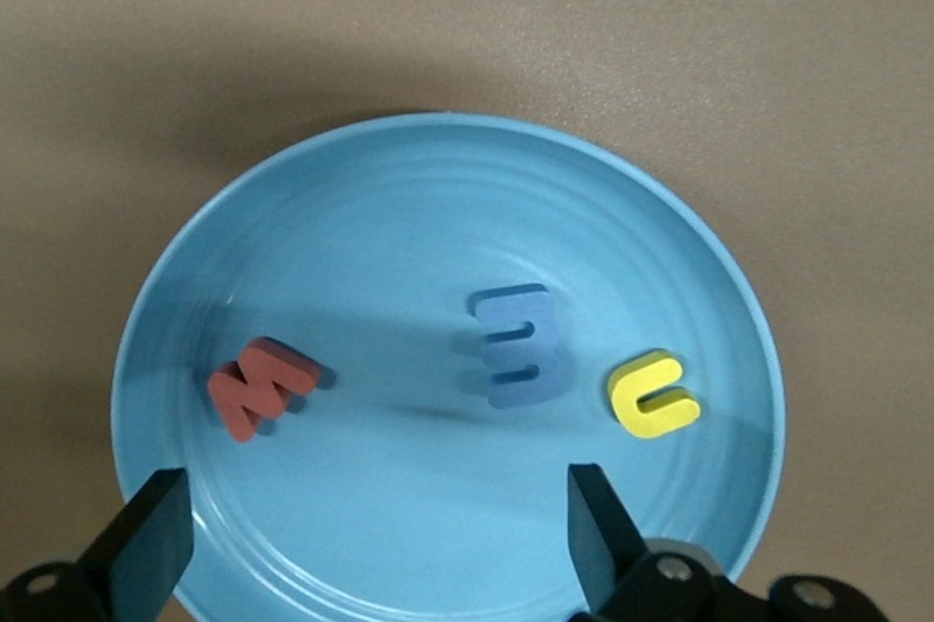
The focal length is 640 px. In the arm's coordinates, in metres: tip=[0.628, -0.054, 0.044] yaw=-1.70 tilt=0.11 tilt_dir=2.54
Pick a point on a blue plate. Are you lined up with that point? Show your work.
Blue plate: at (388, 197)
Going straight down, the gripper lands at: (395, 396)
Gap right in the picture ~ 0.000 m
Gap up in the picture ~ 0.065 m
Picture right, in the arm's axes = (cos(yaw), sin(yaw)) = (cos(-1.70), sin(-1.70)) = (-0.129, -0.992)
Picture up, in the arm's axes = (-sin(yaw), cos(yaw)) = (0.992, -0.129)
Move = gap right * picture right + gap up * picture up = 0.000 * (-0.129, -0.992) + 0.065 * (0.992, -0.129) = (0.064, -0.008) m
Target = tip + move = (0.628, -0.054) + (0.064, -0.008) = (0.692, -0.062) m
Distance to move = sqrt(0.064**2 + (-0.008)**2) = 0.064 m
Lined up (within 0.02 m)? 0.064 >= 0.02, so no
